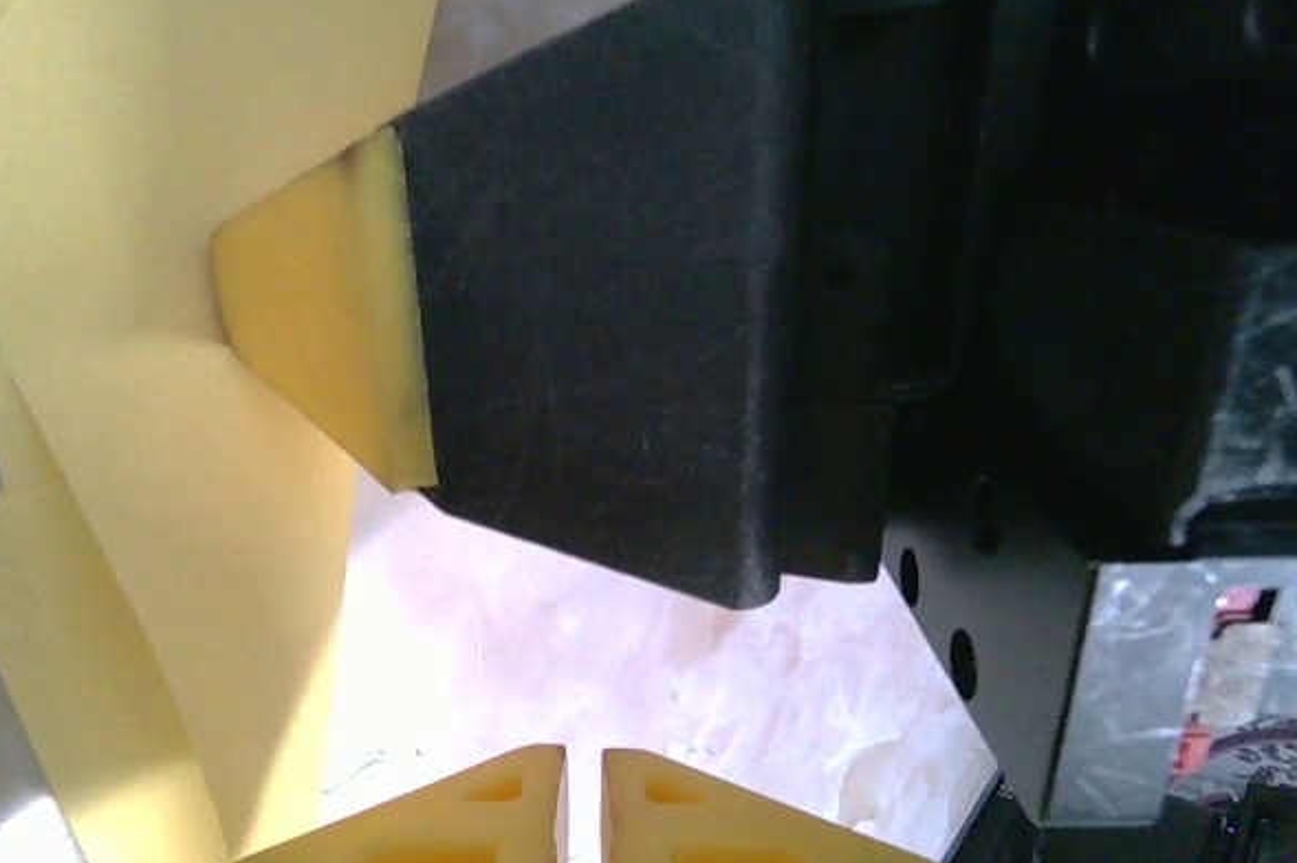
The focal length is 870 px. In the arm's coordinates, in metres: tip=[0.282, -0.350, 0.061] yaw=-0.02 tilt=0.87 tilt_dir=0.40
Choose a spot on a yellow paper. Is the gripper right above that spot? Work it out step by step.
Yellow paper: pixel (71, 652)
Spot straight below the gripper: (355, 682)
Offset right in the image ~ -0.036 m
Offset up in the image ~ 0.012 m
Image right, in the arm's axes = (cos(yaw), sin(yaw)) = (cos(-0.02), sin(-0.02)) = (1.000, -0.020)
Image up, in the arm's axes = (-sin(yaw), cos(yaw)) = (0.020, 1.000)
Move = offset right * image right + offset up * image up = -0.036 * (1.000, -0.020) + 0.012 * (0.020, 1.000) = (-0.036, 0.013) m
New position = tip + move = (0.282, -0.350) + (-0.036, 0.013) = (0.246, -0.337) m
Distance to move = sqrt((-0.036)**2 + 0.013**2) = 0.038 m
Lined up (within 0.02 m)? 0.038 >= 0.02, so no
